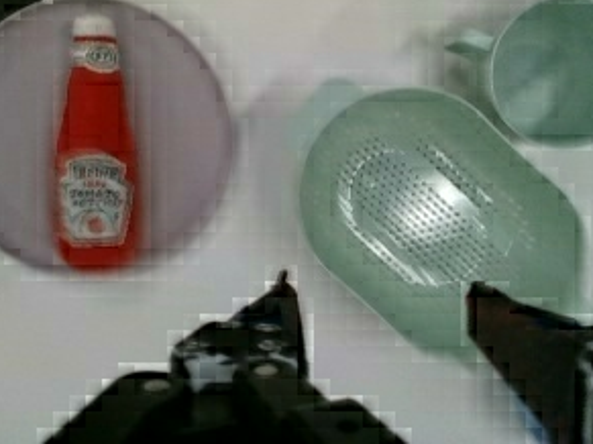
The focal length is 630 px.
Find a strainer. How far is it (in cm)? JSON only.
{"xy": [435, 214], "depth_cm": 52.7}
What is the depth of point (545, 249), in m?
0.525
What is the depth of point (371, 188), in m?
0.529
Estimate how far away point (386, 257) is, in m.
0.527
